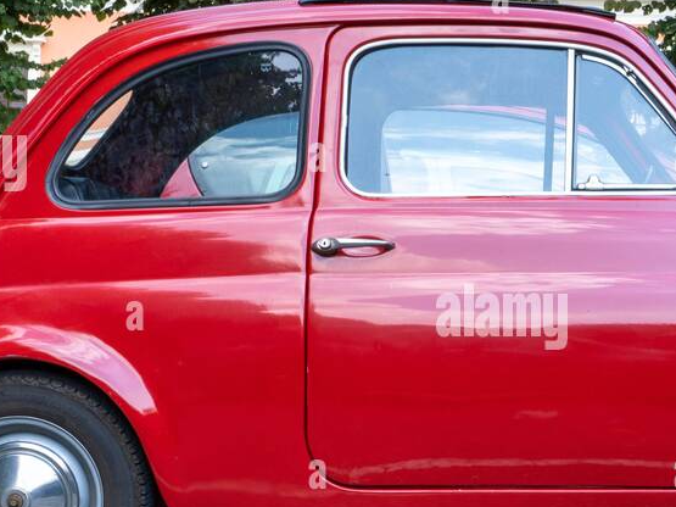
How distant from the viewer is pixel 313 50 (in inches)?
189

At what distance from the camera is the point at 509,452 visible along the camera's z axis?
4.40 meters

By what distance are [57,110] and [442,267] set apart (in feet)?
4.33

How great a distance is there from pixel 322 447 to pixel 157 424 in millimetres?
492

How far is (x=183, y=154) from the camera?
484 cm

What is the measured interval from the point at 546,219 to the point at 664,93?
0.56 m

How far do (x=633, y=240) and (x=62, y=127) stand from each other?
181 centimetres

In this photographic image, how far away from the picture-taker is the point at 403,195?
468cm

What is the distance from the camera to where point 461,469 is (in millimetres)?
4418

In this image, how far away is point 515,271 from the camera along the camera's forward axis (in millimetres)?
4491

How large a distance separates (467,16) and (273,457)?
1.52 meters

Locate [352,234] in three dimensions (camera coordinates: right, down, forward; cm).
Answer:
(5, -6, 458)

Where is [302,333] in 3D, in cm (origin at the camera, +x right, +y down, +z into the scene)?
(-10, 24, 448)

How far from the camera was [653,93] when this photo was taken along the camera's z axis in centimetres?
468

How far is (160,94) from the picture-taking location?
485 cm

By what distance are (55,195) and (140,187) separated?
26 cm

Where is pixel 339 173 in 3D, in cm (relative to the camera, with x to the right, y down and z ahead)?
(1, -25, 470)

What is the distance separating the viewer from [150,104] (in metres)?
4.86
